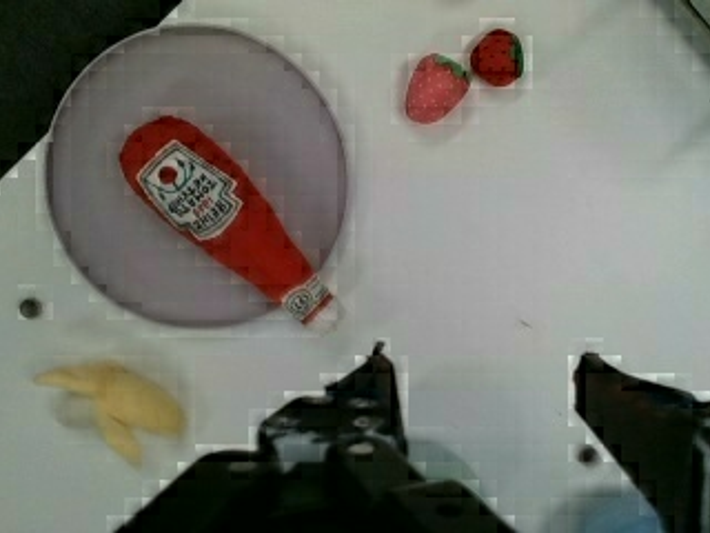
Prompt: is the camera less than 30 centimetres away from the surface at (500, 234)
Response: No

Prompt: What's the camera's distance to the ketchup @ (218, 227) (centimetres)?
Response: 50.7 centimetres, roughly.

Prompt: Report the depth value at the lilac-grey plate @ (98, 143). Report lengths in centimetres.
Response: The depth is 53.0 centimetres.

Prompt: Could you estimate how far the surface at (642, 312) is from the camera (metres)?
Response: 0.578 metres, roughly.

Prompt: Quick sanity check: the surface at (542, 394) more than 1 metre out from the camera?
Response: No

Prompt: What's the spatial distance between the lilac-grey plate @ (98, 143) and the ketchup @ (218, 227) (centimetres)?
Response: roughly 12.0 centimetres

